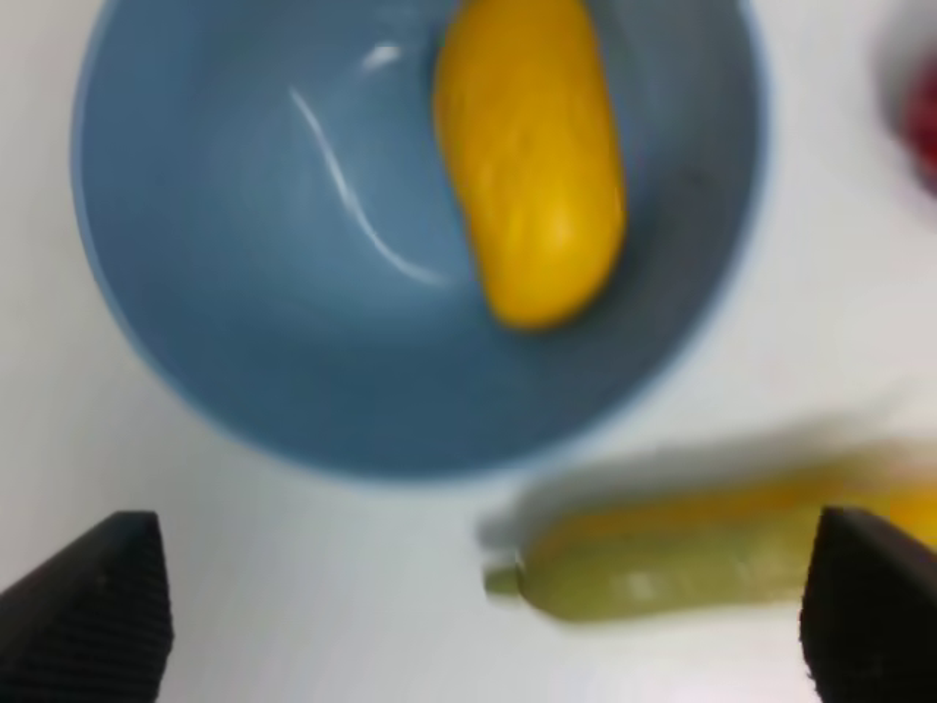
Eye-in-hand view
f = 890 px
Prompt: How far away from the viewer does the bowl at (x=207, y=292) sit?
A: 7.4 cm
B: 61.8 cm
C: 30.4 cm
D: 15.0 cm
Response: C: 30.4 cm

Prompt: To center the gripper on the mango, go left or right?
A: left
B: right
Response: B: right

Prompt: Hey, is the corn cob within 40 cm of your fingertips right now?
A: Yes
B: No
Response: A: Yes

Prompt: The bowl right of the gripper?
A: Yes
B: No
Response: B: No

Prompt: How far should the end effector advance along its axis to be level with the mango?
A: 17.7 cm
B: 10.4 cm
Response: A: 17.7 cm

